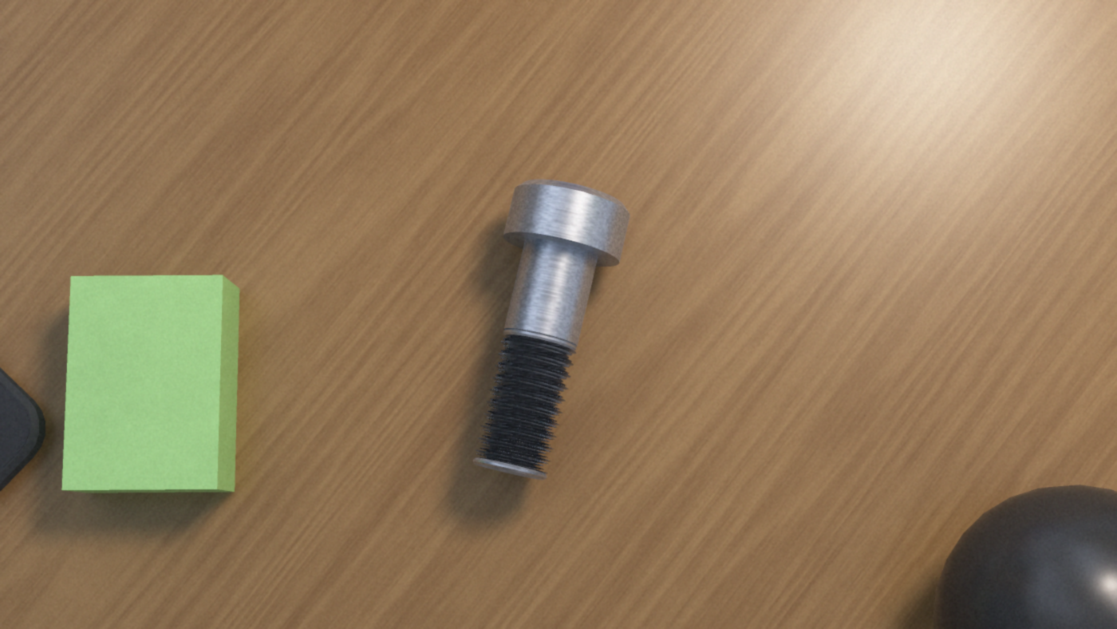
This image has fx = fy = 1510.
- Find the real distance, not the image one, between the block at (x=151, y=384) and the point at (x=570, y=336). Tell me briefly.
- 106 mm or so.
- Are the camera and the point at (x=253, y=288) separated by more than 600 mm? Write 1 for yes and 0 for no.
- 0
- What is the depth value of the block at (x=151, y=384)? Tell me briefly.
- 381 mm, roughly.
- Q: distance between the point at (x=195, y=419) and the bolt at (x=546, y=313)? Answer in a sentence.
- That's roughly 92 mm.
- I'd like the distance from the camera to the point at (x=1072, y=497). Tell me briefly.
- About 351 mm from the camera.
